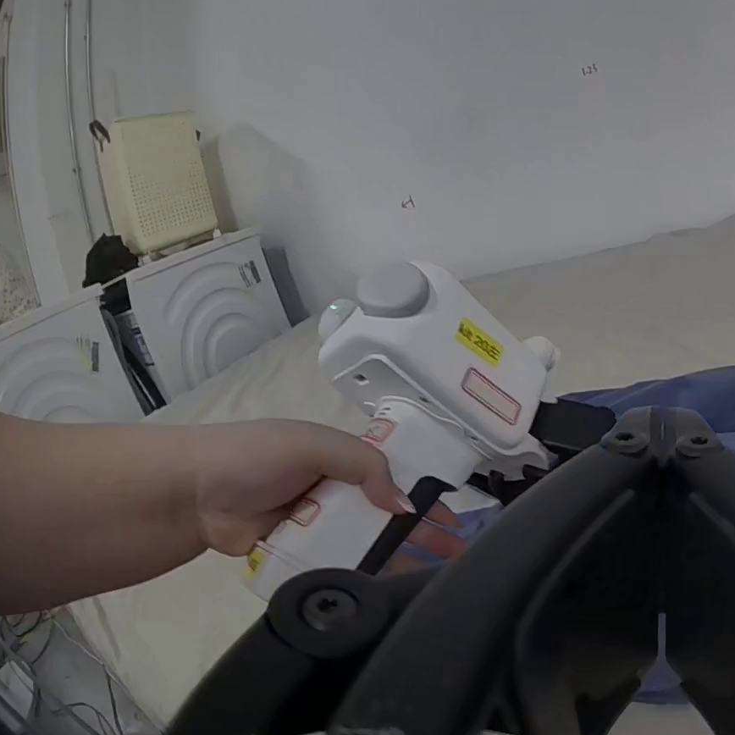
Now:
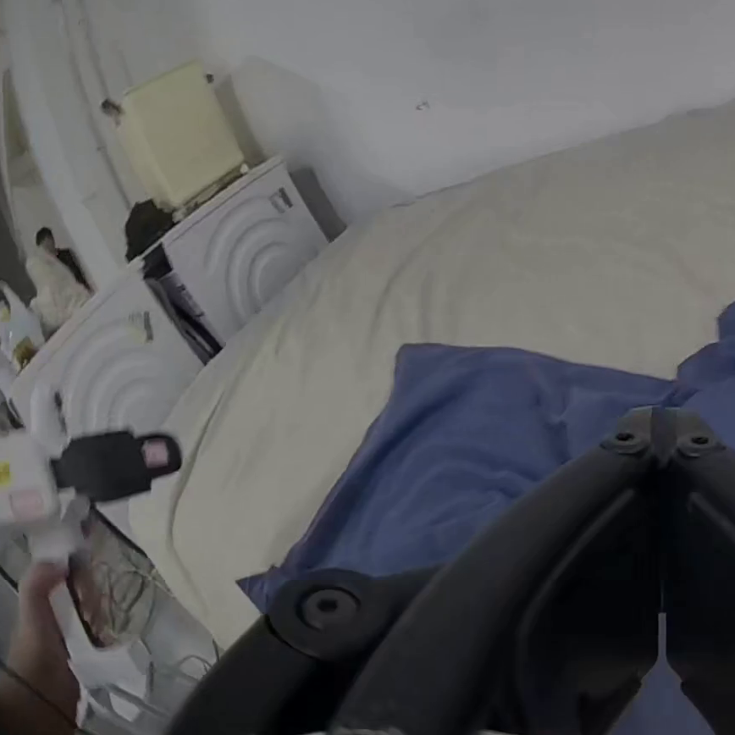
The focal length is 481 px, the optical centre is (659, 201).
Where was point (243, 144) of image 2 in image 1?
[219, 210]
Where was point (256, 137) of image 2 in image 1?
[233, 207]
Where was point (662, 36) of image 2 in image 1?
[651, 159]
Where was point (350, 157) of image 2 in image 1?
[326, 245]
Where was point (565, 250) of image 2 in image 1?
[557, 339]
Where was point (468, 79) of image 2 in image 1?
[459, 182]
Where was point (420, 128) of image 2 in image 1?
[403, 225]
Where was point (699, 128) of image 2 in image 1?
[685, 244]
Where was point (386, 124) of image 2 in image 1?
[369, 217]
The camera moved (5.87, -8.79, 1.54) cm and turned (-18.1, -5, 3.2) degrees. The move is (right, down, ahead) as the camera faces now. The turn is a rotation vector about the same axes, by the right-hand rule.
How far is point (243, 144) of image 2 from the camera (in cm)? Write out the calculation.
In image 1: (219, 210)
Lens distortion: too large to triangulate
Estimated depth ≈ 136.9 cm
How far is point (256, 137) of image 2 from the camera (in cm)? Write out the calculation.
In image 1: (233, 207)
Lens distortion: too large to triangulate
Estimated depth ≈ 142.0 cm
